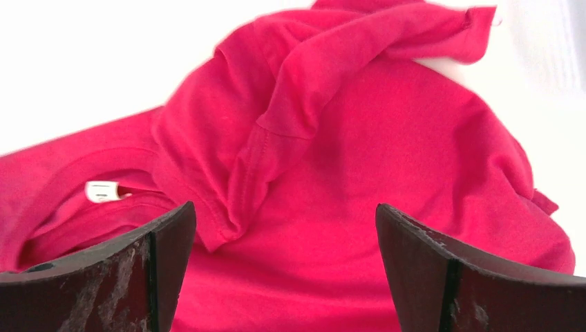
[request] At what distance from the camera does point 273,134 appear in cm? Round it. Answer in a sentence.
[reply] Point 273,134 lies at roughly 22 cm from the camera.
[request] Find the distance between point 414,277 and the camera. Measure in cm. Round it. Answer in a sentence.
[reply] From the viewpoint of this photo, point 414,277 is 10 cm away.
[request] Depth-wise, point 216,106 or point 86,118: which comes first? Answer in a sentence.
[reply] Comparing point 216,106 with point 86,118, the nearer to the camera is point 216,106.
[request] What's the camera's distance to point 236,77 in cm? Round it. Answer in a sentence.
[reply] Point 236,77 appears at a camera distance of 21 cm.
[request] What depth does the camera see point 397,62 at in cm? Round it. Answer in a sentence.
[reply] The image puts point 397,62 at a depth of 22 cm.
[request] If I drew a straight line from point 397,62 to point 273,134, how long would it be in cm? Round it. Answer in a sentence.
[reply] Going straight from point 397,62 to point 273,134 covers 11 cm.
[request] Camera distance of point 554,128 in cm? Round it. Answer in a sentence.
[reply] From the lens, point 554,128 is about 22 cm away.
